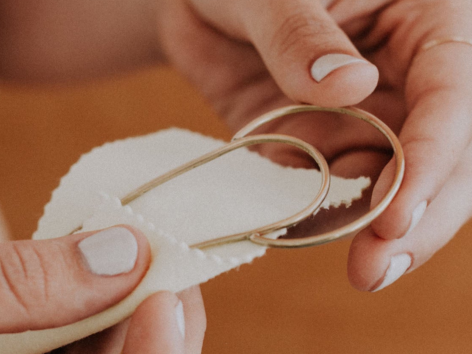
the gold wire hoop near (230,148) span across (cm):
2
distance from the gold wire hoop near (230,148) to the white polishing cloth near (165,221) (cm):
2
